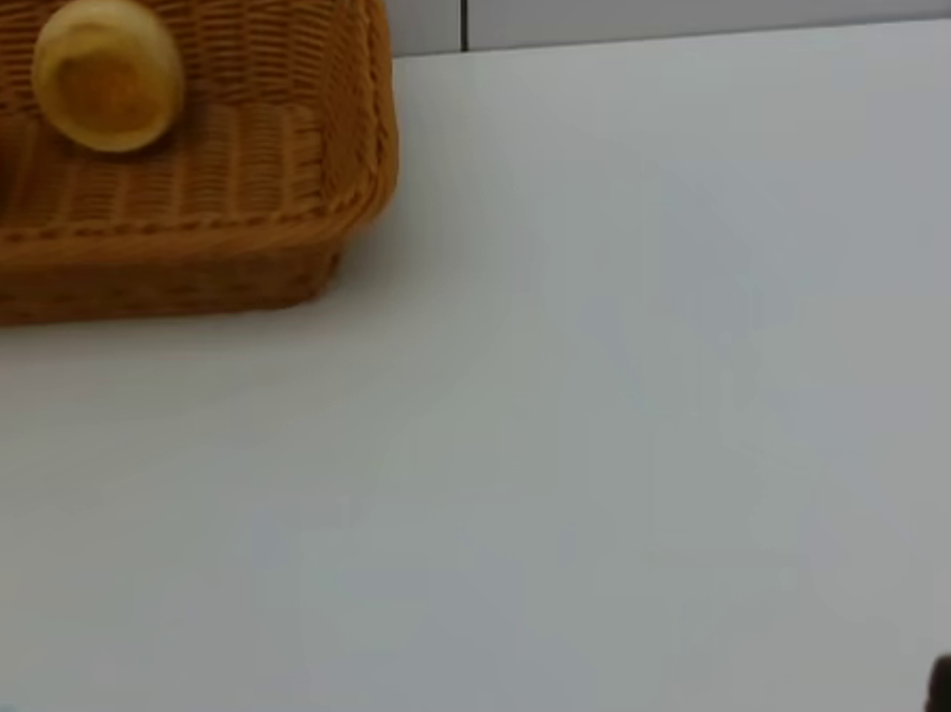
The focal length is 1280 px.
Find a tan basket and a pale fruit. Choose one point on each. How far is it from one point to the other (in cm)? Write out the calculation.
Tan basket: pixel (214, 250), depth ≈ 47.9 cm
Pale fruit: pixel (105, 58), depth ≈ 56.6 cm
Difference in the image plane ≈ 11.1 cm
Depth difference = 56.6 − 47.9 = 8.7 cm
Straight-line distance = √(difference in the image plane² + depth difference²) = √(11.1² + 8.7²) = 14.1 cm
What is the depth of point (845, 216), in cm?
55.7
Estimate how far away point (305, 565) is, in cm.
44.9
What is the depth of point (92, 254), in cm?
47.5
